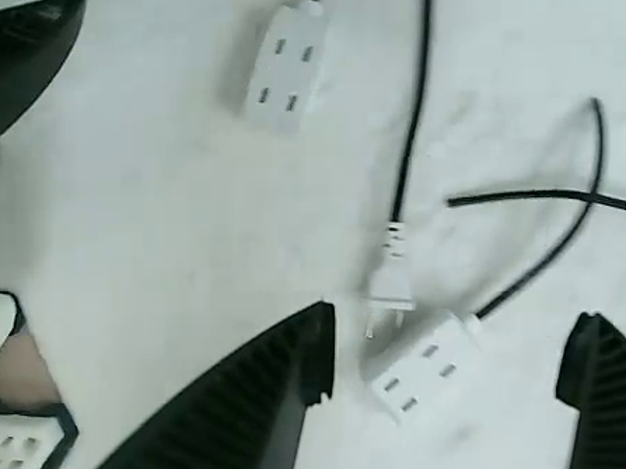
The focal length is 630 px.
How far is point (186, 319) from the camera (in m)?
0.275
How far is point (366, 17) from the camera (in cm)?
28.4
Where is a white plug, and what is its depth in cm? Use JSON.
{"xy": [287, 65], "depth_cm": 27.4}
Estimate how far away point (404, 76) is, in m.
0.286
